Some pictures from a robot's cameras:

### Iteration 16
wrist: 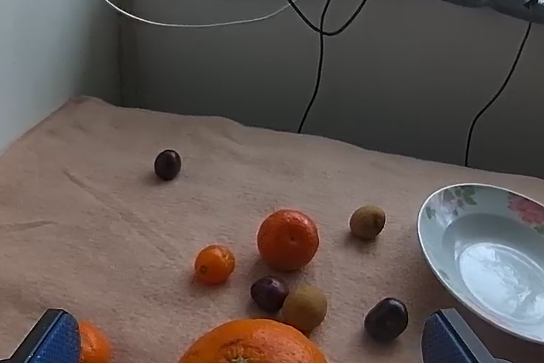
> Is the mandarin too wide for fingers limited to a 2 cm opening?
yes

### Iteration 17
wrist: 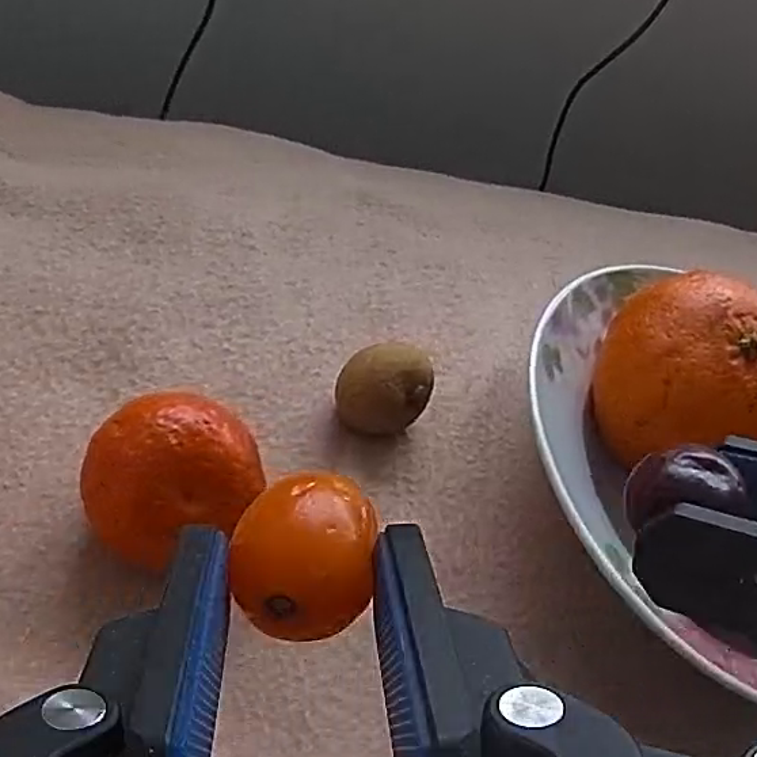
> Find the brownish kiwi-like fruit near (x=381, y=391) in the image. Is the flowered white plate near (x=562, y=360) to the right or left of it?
right
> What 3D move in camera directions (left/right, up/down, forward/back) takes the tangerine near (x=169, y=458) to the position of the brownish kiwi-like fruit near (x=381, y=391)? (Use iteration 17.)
right 4.9 cm; up 1.1 cm; forward 5.1 cm
